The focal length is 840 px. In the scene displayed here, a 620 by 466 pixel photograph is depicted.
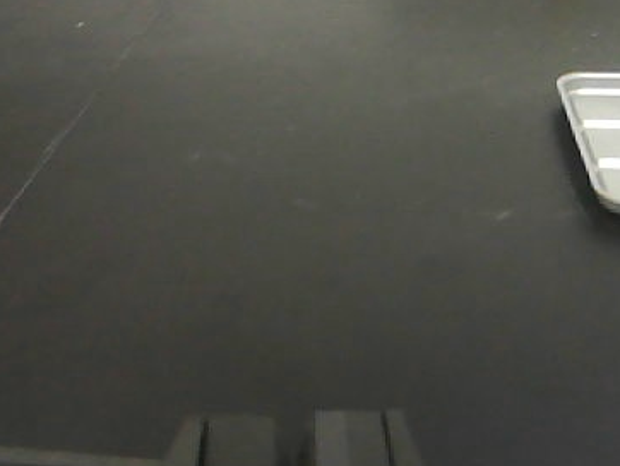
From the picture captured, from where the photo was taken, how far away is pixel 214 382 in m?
0.319

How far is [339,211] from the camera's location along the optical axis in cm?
41.4

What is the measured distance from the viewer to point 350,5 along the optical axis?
652 mm

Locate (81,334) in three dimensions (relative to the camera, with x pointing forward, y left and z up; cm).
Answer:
(34.3, 9.3, -4.2)

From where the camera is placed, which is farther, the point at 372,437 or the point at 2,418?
the point at 2,418

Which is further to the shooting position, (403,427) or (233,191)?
(233,191)

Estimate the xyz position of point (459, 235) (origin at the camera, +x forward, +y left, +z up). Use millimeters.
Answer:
(394, -70, -1)

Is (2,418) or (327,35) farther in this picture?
(327,35)

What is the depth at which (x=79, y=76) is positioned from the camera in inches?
21.87

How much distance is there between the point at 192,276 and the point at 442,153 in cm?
16.3

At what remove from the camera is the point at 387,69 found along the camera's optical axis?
551 mm

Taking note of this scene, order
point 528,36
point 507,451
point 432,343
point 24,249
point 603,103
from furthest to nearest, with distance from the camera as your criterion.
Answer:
point 528,36
point 603,103
point 24,249
point 432,343
point 507,451

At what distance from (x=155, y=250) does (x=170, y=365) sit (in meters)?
0.078

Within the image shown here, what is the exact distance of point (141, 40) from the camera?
606 mm

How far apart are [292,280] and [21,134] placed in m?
0.213

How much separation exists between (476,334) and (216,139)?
207 millimetres

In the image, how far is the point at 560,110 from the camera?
496mm

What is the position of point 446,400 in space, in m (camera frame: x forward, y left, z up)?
(0.309, -0.050, -0.061)

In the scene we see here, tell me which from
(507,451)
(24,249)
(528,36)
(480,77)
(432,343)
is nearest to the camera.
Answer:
(507,451)

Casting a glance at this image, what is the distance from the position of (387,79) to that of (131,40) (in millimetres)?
194

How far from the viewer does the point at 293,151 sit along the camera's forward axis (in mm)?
465

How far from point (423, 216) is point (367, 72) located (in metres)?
0.172

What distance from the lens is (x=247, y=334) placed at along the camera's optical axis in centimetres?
34.1
